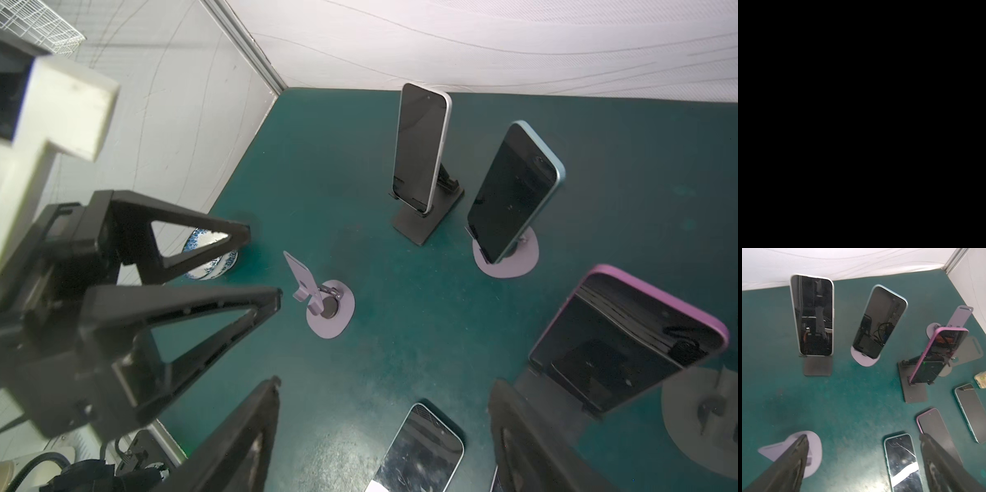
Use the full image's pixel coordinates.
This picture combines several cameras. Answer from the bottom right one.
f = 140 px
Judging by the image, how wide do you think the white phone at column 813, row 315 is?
2.8 in.
